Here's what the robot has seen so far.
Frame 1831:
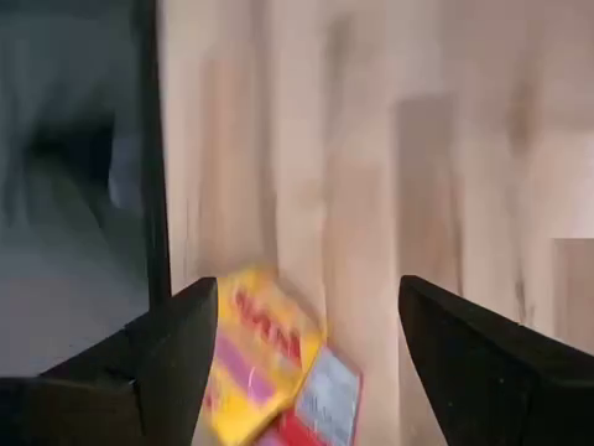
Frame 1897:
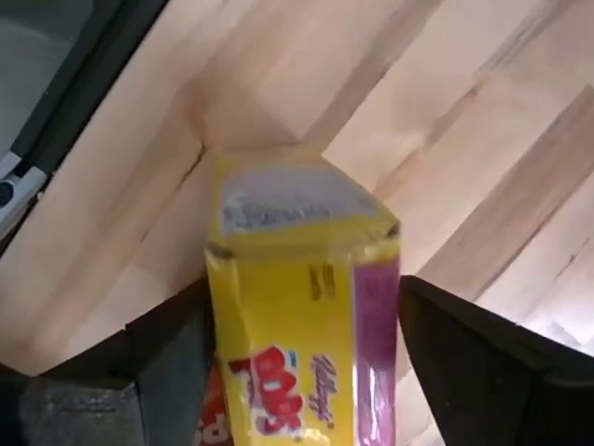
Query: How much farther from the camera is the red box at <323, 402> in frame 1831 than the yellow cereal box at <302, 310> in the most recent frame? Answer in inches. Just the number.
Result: 5.7
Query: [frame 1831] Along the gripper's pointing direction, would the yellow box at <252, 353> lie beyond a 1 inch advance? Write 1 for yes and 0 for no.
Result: 1
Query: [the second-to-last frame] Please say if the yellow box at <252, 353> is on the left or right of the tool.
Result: left
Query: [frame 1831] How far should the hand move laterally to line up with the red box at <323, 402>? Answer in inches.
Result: right: 0.6
